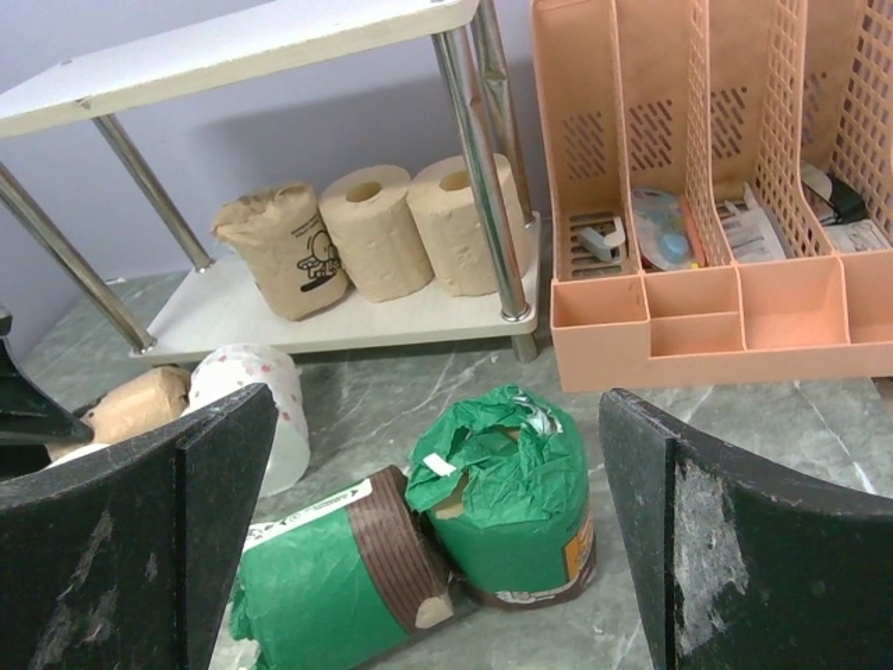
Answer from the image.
Prompt: L/R offset to the printed tan roll located at <364, 208> from the tips? I need it in cm. Answer in JSON. Positive means right.
Response: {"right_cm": -9.1}

Prompt: How far is the labelled roll located at <274, 226> from the end of the gripper fingers? I need it in cm. Answer in JSON.
Response: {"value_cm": 45.0}

Prompt: what's the forward distance to the printed tan roll located at <364, 208> from the fingertips along the tool axis
I need it in cm. Answer in JSON.
Response: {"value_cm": 36.6}

